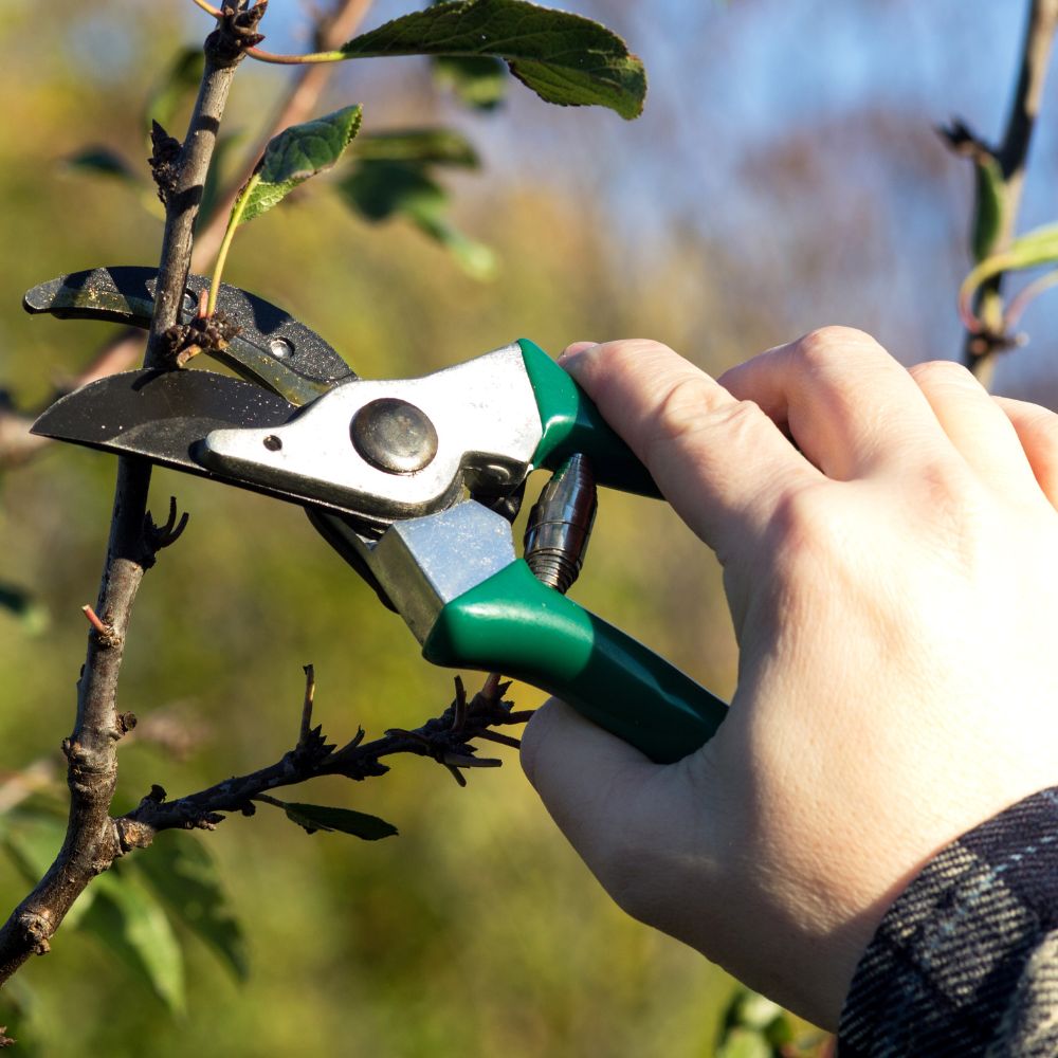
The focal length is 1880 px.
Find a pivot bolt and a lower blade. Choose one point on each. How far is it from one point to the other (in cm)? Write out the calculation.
Pivot bolt: pixel (394, 436), depth ≈ 38.7 cm
Lower blade: pixel (181, 424), depth ≈ 35.4 cm
Offset across the image ≈ 3.8 cm
Depth offset = 38.7 − 35.4 = 3.3 cm
Straight-line distance = √(offset across the image² + depth offset²) = √(3.8² + 3.3²) = 5.0 cm
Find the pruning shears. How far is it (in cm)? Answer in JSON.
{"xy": [405, 489], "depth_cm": 38.6}
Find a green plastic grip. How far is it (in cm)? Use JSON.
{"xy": [575, 661], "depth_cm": 36.3}
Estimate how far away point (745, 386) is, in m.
0.392
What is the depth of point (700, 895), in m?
0.329
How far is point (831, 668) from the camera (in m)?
0.327
